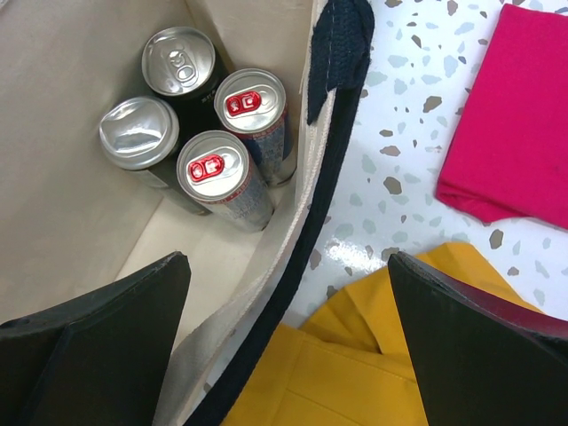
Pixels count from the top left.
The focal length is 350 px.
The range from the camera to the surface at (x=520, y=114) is 35 centimetres.
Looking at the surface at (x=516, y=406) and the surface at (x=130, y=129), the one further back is the surface at (x=130, y=129).
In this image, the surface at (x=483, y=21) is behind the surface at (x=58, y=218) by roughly 13 centimetres.
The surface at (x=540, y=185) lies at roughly 33 centimetres from the camera.
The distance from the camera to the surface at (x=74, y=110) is 22 centimetres.
